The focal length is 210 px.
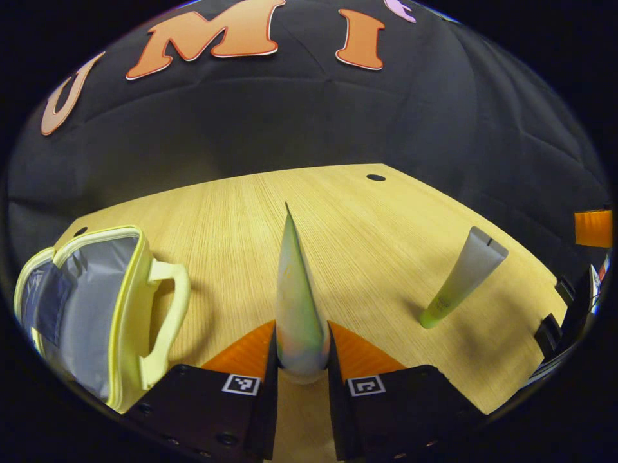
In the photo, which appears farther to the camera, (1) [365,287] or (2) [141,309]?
(1) [365,287]

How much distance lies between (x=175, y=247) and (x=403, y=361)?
362mm

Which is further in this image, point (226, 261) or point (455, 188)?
point (455, 188)

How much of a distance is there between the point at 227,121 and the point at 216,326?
19.85 inches

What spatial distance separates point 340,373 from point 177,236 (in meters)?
0.356

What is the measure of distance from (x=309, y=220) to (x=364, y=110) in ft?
1.522

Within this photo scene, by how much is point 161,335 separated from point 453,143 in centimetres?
109.6

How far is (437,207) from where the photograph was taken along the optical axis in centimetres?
41.4

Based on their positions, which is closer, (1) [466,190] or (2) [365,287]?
(2) [365,287]

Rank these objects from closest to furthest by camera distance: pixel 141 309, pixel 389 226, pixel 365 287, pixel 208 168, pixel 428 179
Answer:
pixel 141 309
pixel 365 287
pixel 389 226
pixel 208 168
pixel 428 179

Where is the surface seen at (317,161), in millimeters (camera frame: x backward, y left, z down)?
(-596, -28, -242)

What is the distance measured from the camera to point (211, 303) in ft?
0.675

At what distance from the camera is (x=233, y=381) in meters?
0.058

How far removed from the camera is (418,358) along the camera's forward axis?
14.4 centimetres

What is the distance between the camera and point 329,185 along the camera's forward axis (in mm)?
494

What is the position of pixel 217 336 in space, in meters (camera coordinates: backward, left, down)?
(-0.169, 0.093, 0.122)

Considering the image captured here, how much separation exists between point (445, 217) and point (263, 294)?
404 mm

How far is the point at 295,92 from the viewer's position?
0.423 m

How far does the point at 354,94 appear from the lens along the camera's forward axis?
471 mm

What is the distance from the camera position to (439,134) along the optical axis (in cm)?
64.2

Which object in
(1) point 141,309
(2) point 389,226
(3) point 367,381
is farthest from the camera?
(2) point 389,226

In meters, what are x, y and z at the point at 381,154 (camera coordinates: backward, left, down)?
(-0.640, -0.253, -0.306)

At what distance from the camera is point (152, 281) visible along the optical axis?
6.97 inches
